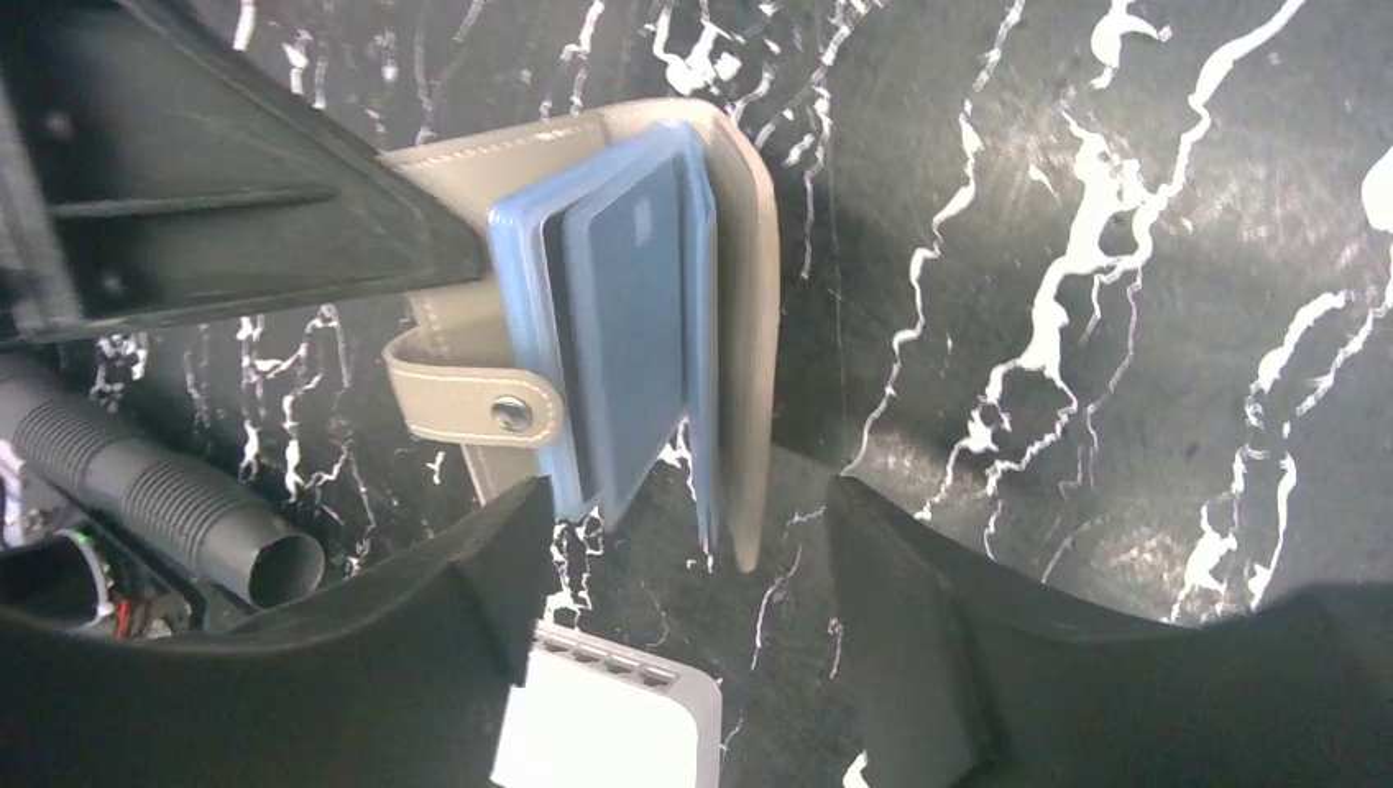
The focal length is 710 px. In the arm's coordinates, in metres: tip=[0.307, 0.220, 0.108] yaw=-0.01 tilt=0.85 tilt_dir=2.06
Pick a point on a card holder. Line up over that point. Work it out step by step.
Card holder: at (472, 171)
Going straight down, the gripper lands at: (821, 421)
Gap right in the picture ≈ -0.060 m
Gap up in the picture ≈ 0.069 m
Picture right, in the arm's axes = (cos(yaw), sin(yaw)) = (cos(-0.01), sin(-0.01)) = (1.000, -0.010)
Picture up, in the arm's axes = (-sin(yaw), cos(yaw)) = (0.010, 1.000)
Move = gap right × picture right + gap up × picture up = -0.060 × (1.000, -0.010) + 0.069 × (0.010, 1.000) = (-0.059, 0.070) m
Goal = tip + move = (0.307, 0.220) + (-0.059, 0.070) = (0.248, 0.290) m
Length of the move = √((-0.059)² + 0.070²) = 0.092 m
Already lined up (within 0.02 m)? 0.092 ≥ 0.02, so no
